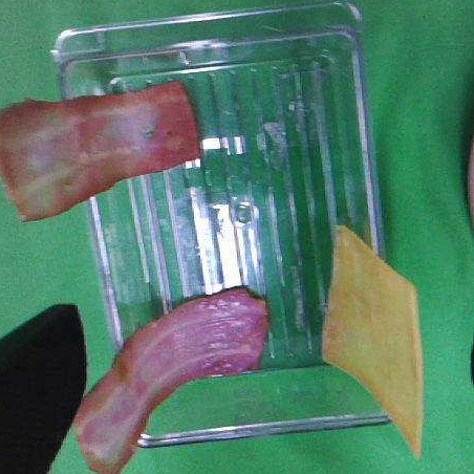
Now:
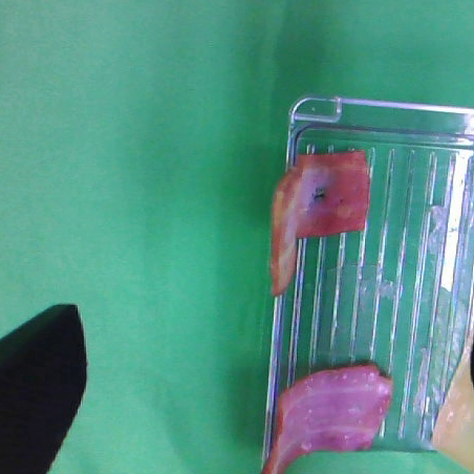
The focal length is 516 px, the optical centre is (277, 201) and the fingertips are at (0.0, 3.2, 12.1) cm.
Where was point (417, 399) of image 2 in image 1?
[298, 315]
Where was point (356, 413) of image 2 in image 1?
[234, 336]
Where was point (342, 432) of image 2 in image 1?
[226, 356]
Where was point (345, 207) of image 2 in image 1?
[174, 138]
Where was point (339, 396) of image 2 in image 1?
[214, 322]
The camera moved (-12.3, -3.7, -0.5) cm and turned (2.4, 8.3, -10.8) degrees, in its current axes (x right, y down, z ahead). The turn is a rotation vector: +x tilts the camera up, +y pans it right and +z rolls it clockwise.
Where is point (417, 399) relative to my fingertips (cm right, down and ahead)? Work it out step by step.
Same point in image 1: (298, 315)
Lens distortion: small
Corrected for the turn = (298, 315) rotated by (-2.4, -8.3, 10.8) degrees = (199, 334)
Parallax in x = 199 - 417 = -218 px
Pixels from centre = 199 - 277 = -78 px
Depth = (focal length * move right - pixels from centre * move ahead) / parallax = (516 * (-12.3) - (-78) * (-0.5)) / (-218) = (-6346.8 - 39) / (-218) = -6385.8 / (-218) = 29.3 cm
Right of the camera ~ 7.9 cm
Down from the camera ~ 11.1 cm
Offset = (right, down, depth) - fingertips = (7.9, 11.1, 29.3) - (0.0, 3.2, 12.1) = (7.9, 7.9, 17.2) cm
Would the fingertips close on that exact spot? no
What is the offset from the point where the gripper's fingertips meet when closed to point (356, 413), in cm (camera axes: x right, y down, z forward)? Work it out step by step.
Same point in image 1: (234, 336)
Lens distortion: small
Corrected for the turn = (234, 336) rotated by (-2.4, -8.3, 10.8) degrees = (129, 345)
Parallax in x = 129 - 356 = -227 px
Pixels from centre = 129 - 277 = -148 px
Depth = (focal length * move right - pixels from centre * move ahead) / parallax = (516 * (-12.3) - (-148) * (-0.5)) / (-227) = (-6346.8 - 74) / (-227) = -6420.8 / (-227) = 28.3 cm
Right of the camera = (x - centre x) * depth / focal length = (356 - 277) * 28.3 / 516 = 4.3 cm
Down from the camera = (y - centre y) * depth / focal length = (413 - 201) * 28.3 / 516 = 11.6 cm
Offset = (right, down, depth) - fingertips = (4.3, 11.6, 28.3) - (0.0, 3.2, 12.1) = (4.3, 8.4, 16.2) cm
Would the fingertips close on that exact spot? no
